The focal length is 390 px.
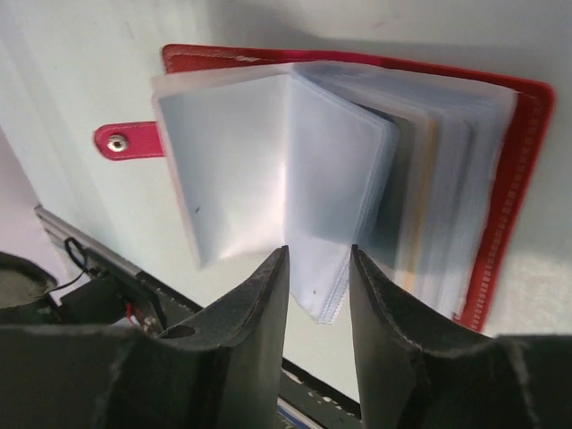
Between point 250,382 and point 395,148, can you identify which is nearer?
point 250,382

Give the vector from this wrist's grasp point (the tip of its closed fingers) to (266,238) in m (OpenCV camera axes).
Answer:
(-0.021, -0.006, 0.035)

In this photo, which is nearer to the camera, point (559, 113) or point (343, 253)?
point (559, 113)

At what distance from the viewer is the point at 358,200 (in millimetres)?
135

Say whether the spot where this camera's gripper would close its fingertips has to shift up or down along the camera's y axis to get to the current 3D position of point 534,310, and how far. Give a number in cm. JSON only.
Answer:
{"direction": "down", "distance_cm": 1.9}

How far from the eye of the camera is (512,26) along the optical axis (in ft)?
0.34

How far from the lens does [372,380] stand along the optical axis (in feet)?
0.27

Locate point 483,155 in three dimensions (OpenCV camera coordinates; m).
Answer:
(0.060, -0.018, 0.113)

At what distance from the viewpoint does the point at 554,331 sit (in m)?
0.13

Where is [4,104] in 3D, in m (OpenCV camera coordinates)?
(-0.366, -0.144, 0.535)

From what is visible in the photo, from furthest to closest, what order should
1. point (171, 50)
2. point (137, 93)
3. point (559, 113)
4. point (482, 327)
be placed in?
point (137, 93)
point (171, 50)
point (482, 327)
point (559, 113)

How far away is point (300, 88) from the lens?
5.56 inches

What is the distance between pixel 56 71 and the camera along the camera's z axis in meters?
0.36

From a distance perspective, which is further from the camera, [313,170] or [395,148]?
[313,170]

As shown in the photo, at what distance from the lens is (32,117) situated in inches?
18.51

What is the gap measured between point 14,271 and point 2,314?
0.40 m

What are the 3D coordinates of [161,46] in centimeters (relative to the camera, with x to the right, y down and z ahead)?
(-7.1, -9.6, 22.7)

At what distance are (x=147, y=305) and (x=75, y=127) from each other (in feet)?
0.68

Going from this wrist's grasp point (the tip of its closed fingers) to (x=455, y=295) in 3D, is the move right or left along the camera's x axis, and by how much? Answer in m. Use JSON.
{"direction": "right", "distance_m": 0.054}

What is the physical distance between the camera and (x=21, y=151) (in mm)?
588

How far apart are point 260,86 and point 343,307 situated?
132mm

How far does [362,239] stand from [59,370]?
12.0 cm

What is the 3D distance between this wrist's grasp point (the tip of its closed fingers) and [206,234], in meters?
0.05

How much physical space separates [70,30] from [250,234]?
0.780 ft

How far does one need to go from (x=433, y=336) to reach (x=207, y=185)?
0.374 feet

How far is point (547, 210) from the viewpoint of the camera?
0.383ft

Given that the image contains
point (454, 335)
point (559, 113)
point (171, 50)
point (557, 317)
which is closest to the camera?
point (454, 335)
